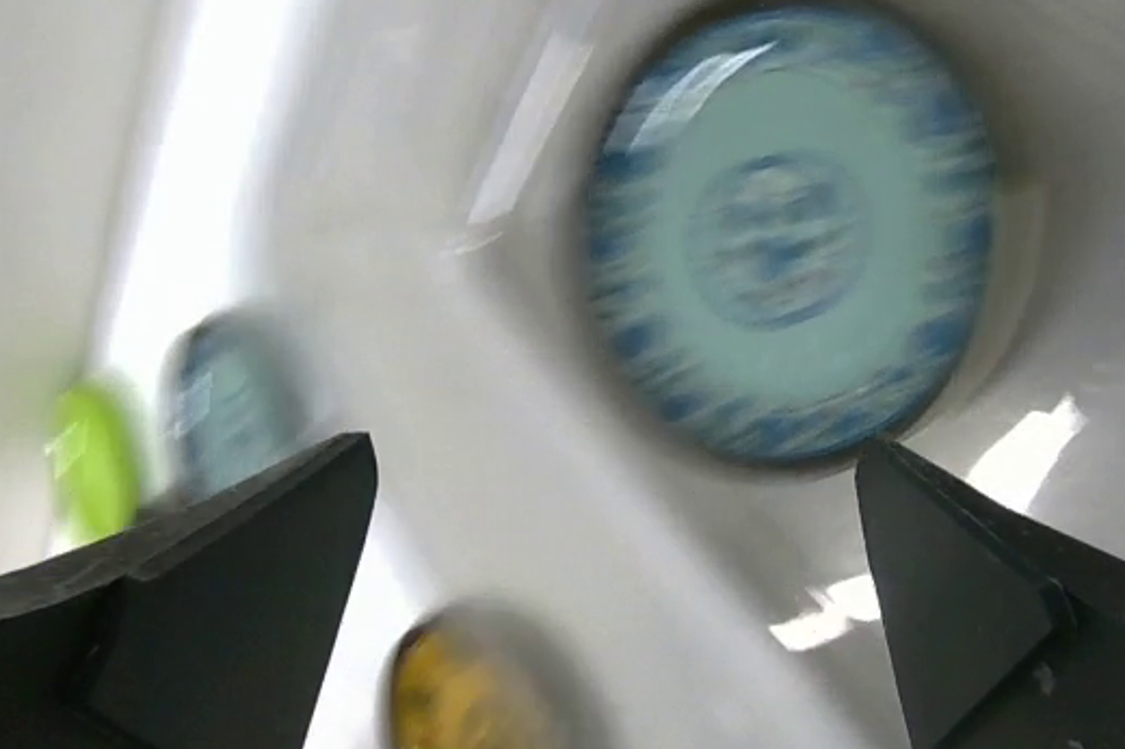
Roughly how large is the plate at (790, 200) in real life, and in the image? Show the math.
Physical size: about 14.4 cm
Edges: (686, 436), (896, 16)
Size in pixels = sqrt((896 - 686)^2 + (436 - 16)^2) = 470 px
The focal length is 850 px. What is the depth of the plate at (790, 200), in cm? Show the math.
Distance from the camera = focal length * physical size / size in pixels = 850 * 14.4 / 470 = 26.0 cm
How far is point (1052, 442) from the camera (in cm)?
23.7
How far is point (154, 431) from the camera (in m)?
0.628
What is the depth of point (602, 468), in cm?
34.5
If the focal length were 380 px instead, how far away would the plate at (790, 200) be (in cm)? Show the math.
Distance from the camera = focal length * physical size / size in pixels = 380 * 14.4 / 470 = 11.6 cm
